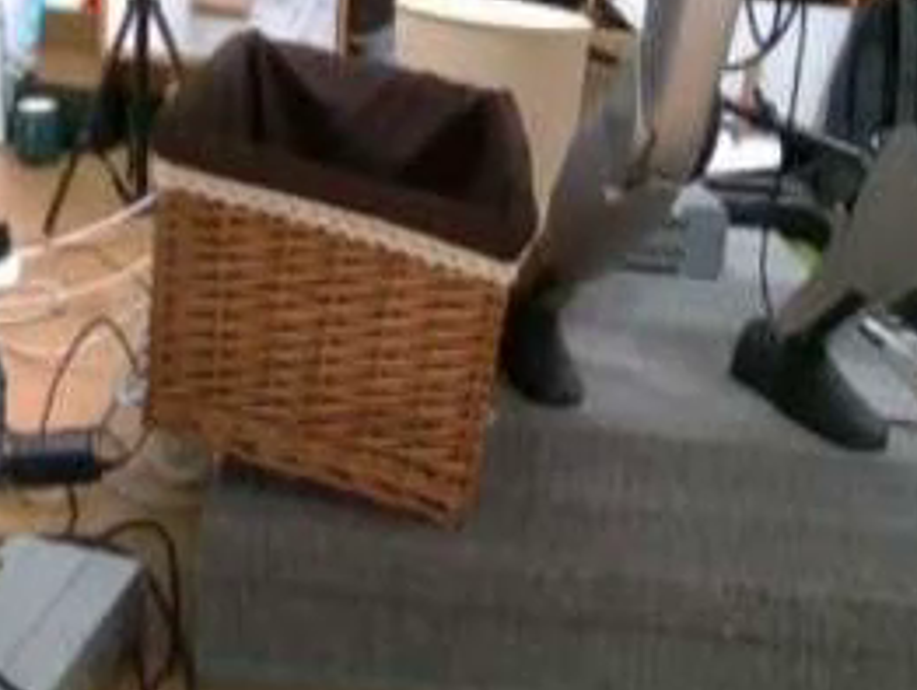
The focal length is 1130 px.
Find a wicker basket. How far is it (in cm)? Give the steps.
Pixel: (323, 345)
Opposite edges: (154, 294), (493, 396)
Size in pixels = √((493 − 154)² + (396 − 294)²) = 354 px
Real size ≈ 29.0 cm
Distance = focal length × real size / size in pixels = 1130 × 29.0 / 354 = 92.6 cm
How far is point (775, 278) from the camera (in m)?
1.654
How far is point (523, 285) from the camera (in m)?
1.222
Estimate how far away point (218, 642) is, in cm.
95.6
